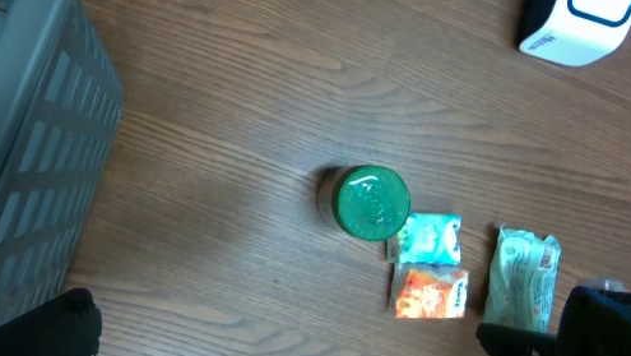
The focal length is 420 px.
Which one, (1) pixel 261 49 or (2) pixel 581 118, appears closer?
(1) pixel 261 49

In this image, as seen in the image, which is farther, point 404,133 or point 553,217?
point 553,217

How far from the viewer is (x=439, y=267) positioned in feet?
1.397

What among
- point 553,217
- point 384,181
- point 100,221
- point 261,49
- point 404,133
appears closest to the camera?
point 384,181

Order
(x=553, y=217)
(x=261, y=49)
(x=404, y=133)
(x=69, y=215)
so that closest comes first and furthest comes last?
(x=69, y=215), (x=261, y=49), (x=404, y=133), (x=553, y=217)

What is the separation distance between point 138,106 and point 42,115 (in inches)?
8.46

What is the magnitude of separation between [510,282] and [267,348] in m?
0.266

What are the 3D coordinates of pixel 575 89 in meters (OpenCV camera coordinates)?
(0.307, -0.104, 0.493)

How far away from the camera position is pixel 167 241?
1.327 ft

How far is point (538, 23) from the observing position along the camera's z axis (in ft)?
1.455

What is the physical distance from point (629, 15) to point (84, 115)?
515 mm

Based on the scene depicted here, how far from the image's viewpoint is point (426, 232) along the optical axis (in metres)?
0.423

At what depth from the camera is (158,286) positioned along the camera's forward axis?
1.322 ft

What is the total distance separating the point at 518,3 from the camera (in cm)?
48.0

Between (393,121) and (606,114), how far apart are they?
269 mm

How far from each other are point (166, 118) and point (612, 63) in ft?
1.710

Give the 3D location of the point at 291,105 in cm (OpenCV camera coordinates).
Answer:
(-2.6, -7.6, 42.9)

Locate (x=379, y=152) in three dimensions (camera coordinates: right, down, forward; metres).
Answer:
(0.068, -0.027, 0.447)

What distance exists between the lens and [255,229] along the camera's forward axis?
16.56 inches

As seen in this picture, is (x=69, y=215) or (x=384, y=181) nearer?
(x=69, y=215)

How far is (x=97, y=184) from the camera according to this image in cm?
39.1

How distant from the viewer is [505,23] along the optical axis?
0.477 meters

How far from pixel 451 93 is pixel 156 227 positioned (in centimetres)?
34.5
